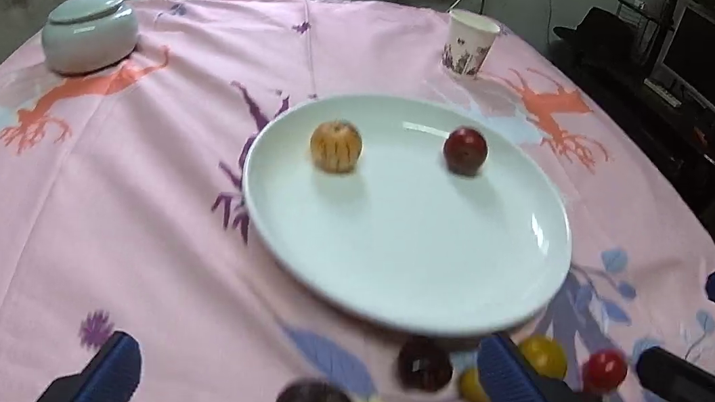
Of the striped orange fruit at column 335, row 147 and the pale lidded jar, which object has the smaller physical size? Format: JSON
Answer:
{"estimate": "striped orange fruit"}
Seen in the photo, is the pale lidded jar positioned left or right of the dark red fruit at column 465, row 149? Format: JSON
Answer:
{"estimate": "left"}
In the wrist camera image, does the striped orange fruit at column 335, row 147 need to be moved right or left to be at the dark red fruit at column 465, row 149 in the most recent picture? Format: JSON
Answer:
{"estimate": "right"}
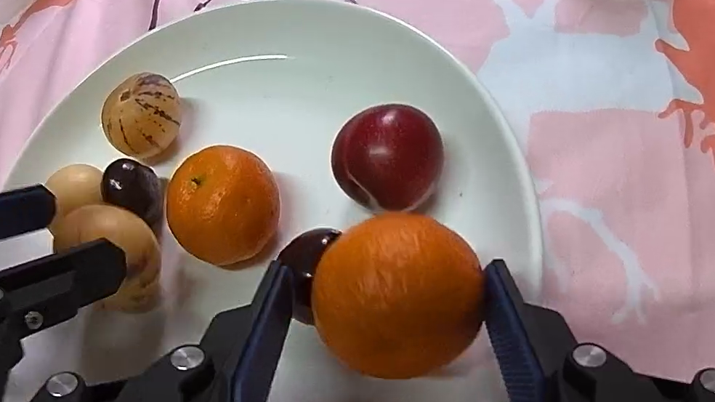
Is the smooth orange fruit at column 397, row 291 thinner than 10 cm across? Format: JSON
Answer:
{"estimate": true}
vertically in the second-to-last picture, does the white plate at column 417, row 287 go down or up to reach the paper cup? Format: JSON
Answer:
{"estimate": "up"}
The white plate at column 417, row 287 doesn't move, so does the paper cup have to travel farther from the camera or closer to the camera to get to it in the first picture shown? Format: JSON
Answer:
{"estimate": "closer"}
